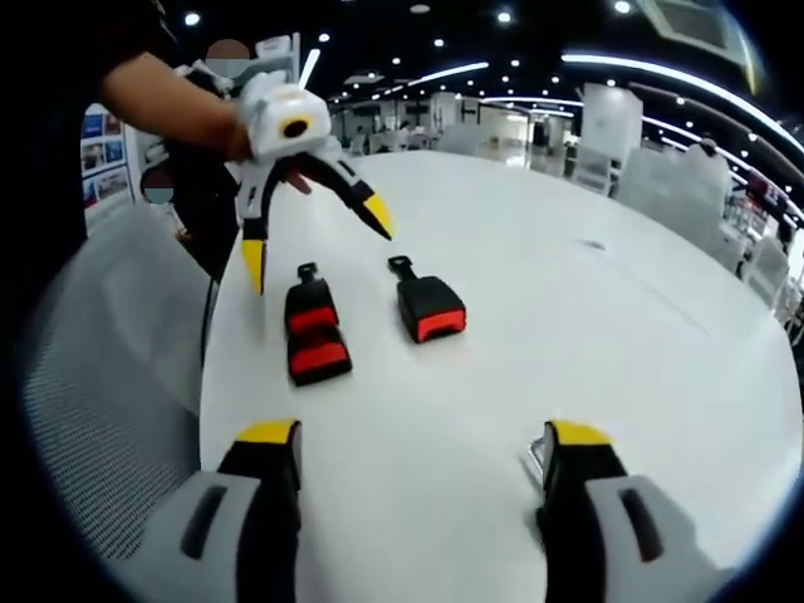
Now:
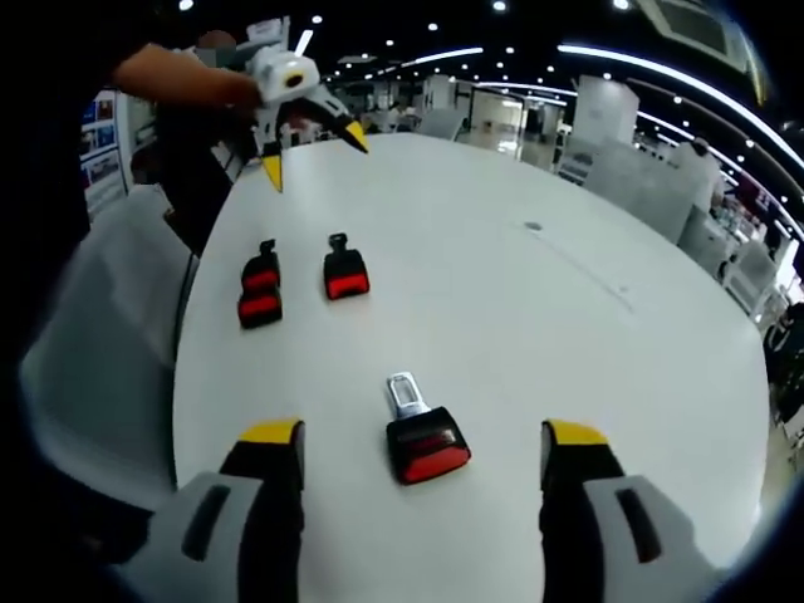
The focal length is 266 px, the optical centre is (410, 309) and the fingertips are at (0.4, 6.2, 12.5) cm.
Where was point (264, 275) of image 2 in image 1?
[319, 309]
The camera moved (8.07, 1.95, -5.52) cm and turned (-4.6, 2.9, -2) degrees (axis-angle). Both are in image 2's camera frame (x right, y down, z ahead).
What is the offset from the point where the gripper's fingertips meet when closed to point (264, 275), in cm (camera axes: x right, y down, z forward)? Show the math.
In image 1: (319, 309)
Lens distortion: too large to triangulate
Depth ≈ 28.2 cm
Right of the camera ≈ -17.4 cm
Down from the camera ≈ -4.0 cm
From the fingertips = (right, down, depth) − fingertips = (-17.4, -4.0, 28.2) − (0.4, 6.2, 12.5) = (-17.8, -10.2, 15.7) cm
Between the fingers? no
